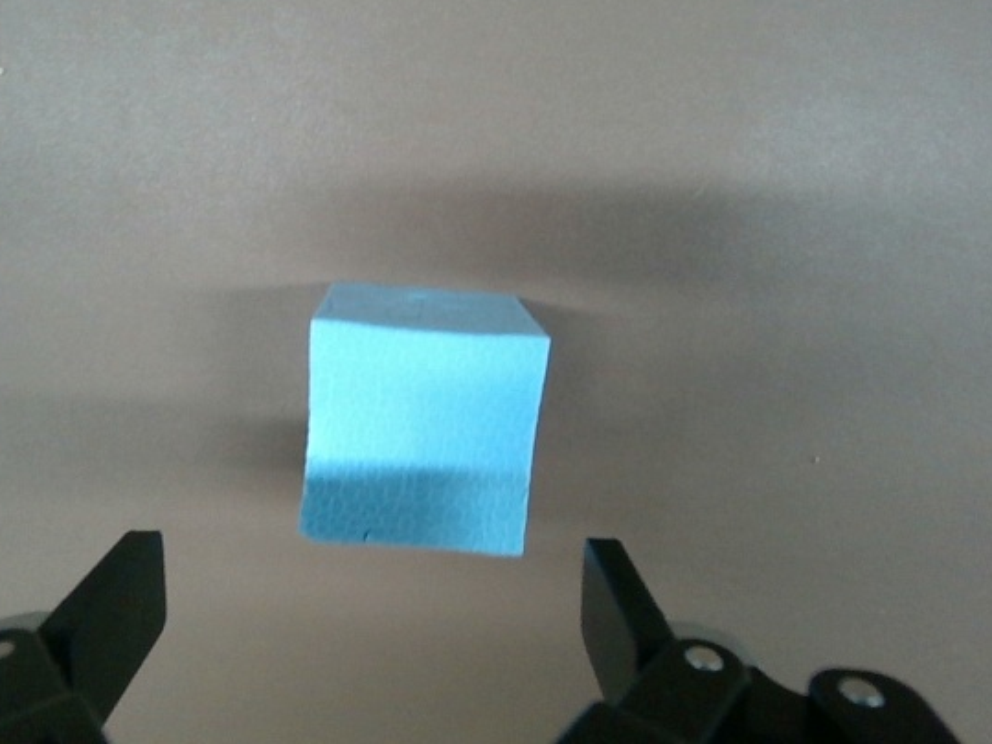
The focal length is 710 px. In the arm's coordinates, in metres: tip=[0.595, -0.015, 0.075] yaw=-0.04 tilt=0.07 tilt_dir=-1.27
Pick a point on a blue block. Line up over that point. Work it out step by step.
Blue block: at (427, 377)
Where the gripper would land: (376, 558)
Error right in the picture ≈ 0.013 m
Error up in the picture ≈ 0.045 m
Picture right, in the arm's axes = (cos(yaw), sin(yaw)) = (cos(-0.04), sin(-0.04)) = (0.999, -0.040)
Picture up, in the arm's axes = (-sin(yaw), cos(yaw)) = (0.040, 0.999)
Move = error right · picture right + error up · picture up = 0.013 · (0.999, -0.040) + 0.045 · (0.040, 0.999) = (0.015, 0.044) m
Target = tip + move = (0.595, -0.015) + (0.015, 0.044) = (0.610, 0.029) m
Length of the move = √(0.015² + 0.044²) = 0.046 m
Lined up already (within 0.02 m)? 0.046 ≥ 0.02, so no
